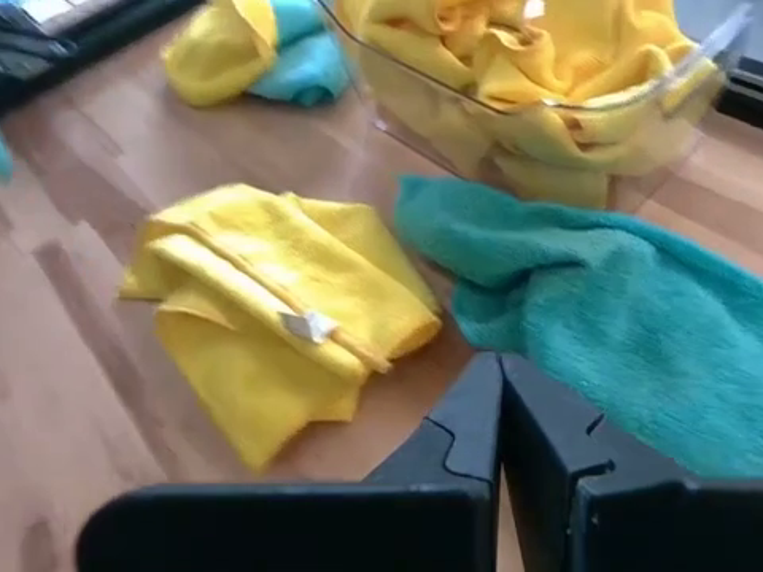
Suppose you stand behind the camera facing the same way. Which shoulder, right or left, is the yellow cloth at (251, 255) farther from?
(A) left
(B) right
B
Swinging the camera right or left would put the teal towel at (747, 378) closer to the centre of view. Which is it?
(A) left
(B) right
B
